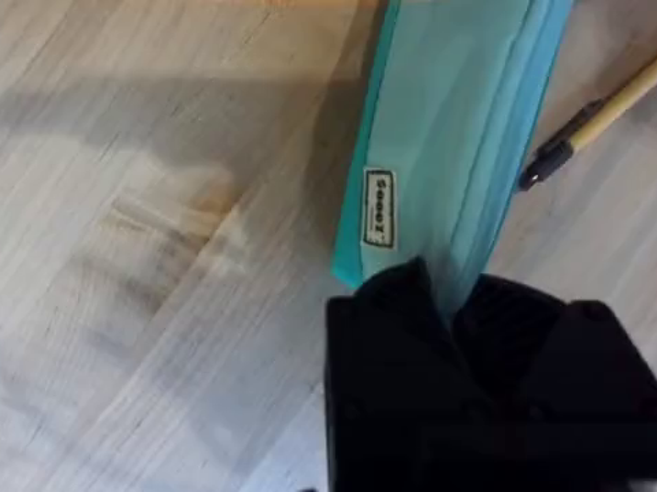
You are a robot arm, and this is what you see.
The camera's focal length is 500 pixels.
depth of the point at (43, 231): 22.5 cm
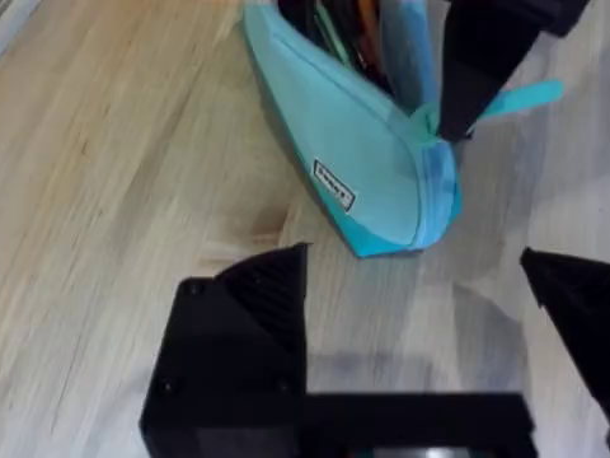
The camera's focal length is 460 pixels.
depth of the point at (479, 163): 32.2 cm
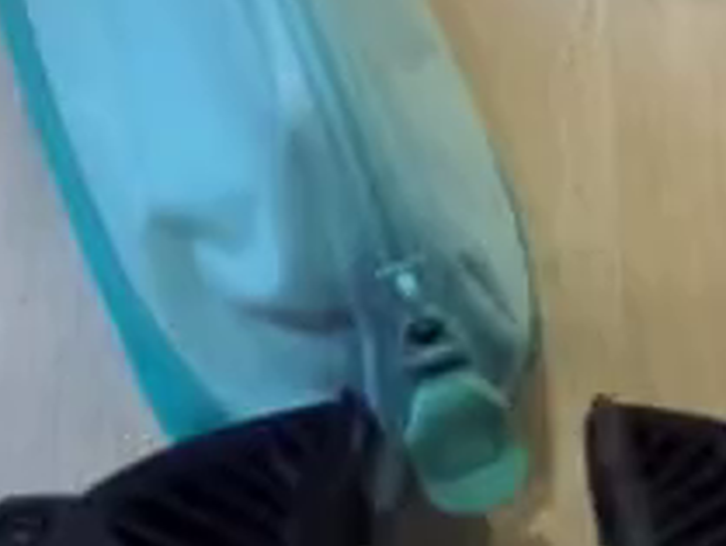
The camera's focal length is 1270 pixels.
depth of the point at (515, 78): 29.4 cm
